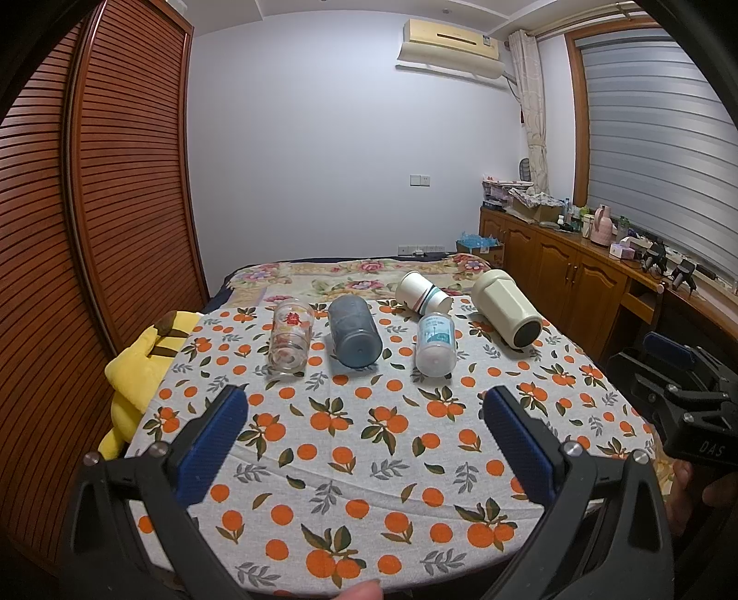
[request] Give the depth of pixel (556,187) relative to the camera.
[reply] Approximately 1.75 meters.
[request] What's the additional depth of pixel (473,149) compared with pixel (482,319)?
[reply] Pixel (473,149) sits 1.53 meters further back.
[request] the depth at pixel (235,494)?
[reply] The depth is 0.21 meters.
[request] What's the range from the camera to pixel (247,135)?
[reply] Roughly 1.75 meters.
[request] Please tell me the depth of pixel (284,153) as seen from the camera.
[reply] The depth is 1.88 meters.
